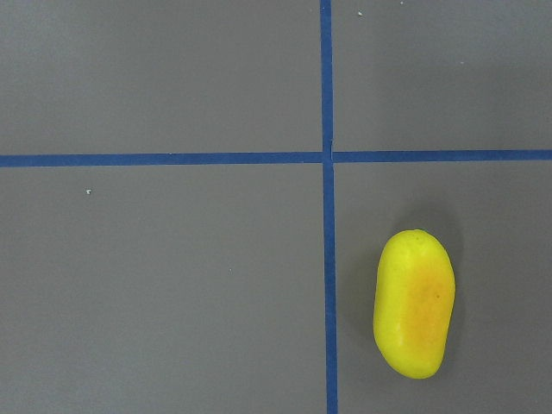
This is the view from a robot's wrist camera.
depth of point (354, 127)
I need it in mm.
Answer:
Approx. 359mm
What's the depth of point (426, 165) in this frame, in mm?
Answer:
Approx. 363mm
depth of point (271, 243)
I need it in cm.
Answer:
Approx. 35.7cm
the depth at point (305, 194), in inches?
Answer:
Approx. 14.1in
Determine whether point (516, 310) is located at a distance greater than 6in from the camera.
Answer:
Yes
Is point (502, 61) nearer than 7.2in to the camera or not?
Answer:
No
